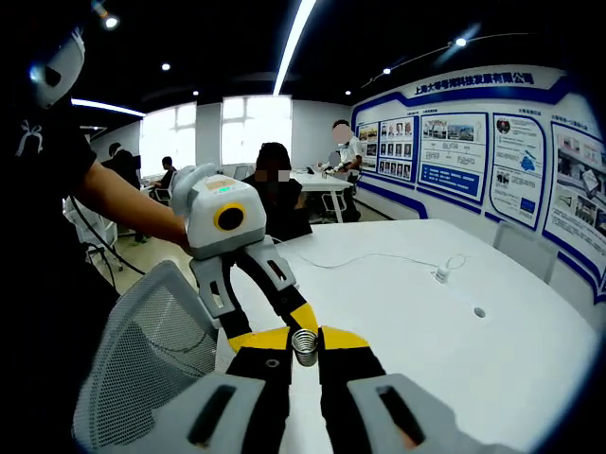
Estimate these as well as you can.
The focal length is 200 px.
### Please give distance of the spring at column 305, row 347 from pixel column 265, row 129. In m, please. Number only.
4.815

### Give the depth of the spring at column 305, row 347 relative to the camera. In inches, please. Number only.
4.1

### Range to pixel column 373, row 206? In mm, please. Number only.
4001

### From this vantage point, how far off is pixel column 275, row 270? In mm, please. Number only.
186

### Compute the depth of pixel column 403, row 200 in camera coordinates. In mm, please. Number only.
2990

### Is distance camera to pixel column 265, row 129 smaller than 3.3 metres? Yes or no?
No

